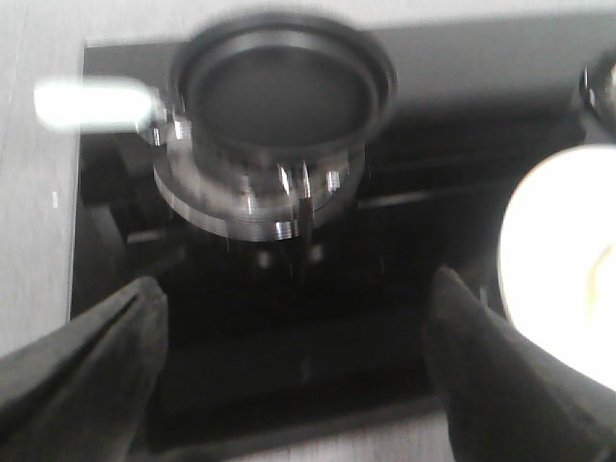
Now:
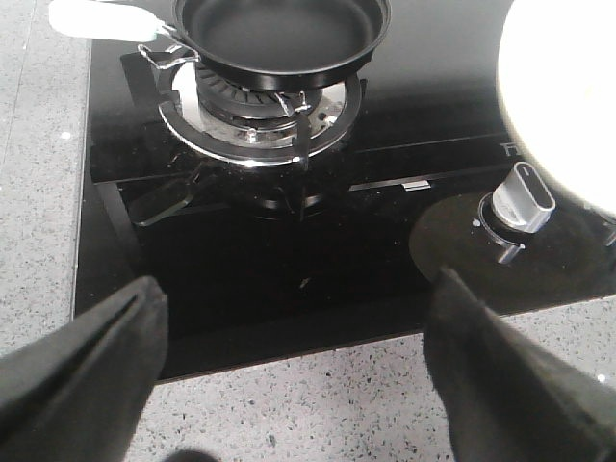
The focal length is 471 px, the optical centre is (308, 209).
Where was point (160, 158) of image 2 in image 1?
[155, 228]
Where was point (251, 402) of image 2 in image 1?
out of view
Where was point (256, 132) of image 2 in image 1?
[256, 198]
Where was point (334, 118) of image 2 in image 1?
[336, 180]
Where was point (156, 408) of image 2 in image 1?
out of view
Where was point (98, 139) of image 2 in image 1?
[89, 206]
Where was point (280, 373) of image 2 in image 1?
out of view
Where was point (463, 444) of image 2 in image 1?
on the gripper
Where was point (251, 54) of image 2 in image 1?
[251, 123]
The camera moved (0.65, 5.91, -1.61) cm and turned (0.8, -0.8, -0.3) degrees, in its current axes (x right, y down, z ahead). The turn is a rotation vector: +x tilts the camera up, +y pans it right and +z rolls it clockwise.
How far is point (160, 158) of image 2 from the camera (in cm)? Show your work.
Match in image 1: (155, 228)
Lens distortion: small
With the camera's turn undone = (155, 228) rotated by (-0.8, 0.8, 0.3) degrees = (162, 234)
Shift in y = 234 - 158 = 76 px
Pixels from centre = 234 - 209 = 25 px
Depth = (focal length * move down - pixels from centre * move ahead) / shift = (471 * 5.91 - 25 * (-1.61)) / 76 = (2783.61 - (-40.25)) / 76 = 2823.86 / 76 = 37.2 cm
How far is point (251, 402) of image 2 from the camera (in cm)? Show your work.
Match in image 1: out of view, so can't triangulate
Estimated depth: about 27.3 cm
